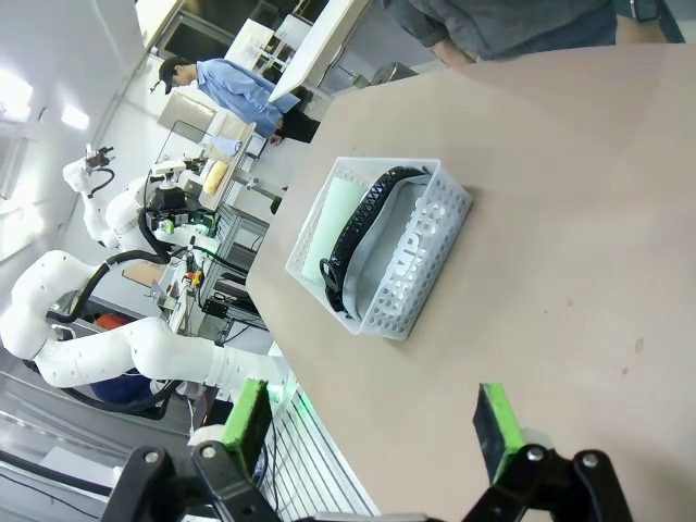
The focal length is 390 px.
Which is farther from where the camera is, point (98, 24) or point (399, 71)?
point (98, 24)

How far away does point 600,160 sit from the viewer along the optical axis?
317 millimetres

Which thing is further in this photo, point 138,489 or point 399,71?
point 399,71

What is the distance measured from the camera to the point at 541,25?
41.6cm

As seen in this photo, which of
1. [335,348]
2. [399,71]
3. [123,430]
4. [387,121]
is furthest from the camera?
[123,430]

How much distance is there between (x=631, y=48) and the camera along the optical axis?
306mm

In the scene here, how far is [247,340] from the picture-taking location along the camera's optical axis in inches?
90.72

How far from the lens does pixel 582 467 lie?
8.2 cm

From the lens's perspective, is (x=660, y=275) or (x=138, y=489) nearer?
(x=138, y=489)

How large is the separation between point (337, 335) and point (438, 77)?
47.3cm

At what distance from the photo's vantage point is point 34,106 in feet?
6.964

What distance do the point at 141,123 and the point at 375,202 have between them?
5.427 metres

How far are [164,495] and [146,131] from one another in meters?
5.687

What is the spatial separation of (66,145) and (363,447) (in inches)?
168.53

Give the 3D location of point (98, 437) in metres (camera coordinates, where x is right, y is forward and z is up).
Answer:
(-2.169, 2.709, -1.455)

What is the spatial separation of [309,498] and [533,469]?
0.758m

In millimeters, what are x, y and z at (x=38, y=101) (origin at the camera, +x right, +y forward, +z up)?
(-2400, 2162, 1298)

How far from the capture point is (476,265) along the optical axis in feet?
1.357

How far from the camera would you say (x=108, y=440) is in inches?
108.17

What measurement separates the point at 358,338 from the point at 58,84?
134.83 inches

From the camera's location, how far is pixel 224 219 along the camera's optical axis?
7.708ft

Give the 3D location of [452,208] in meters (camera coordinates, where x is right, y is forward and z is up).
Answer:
(0.119, 0.438, 0.070)

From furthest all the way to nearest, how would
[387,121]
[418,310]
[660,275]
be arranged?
[387,121] > [418,310] > [660,275]
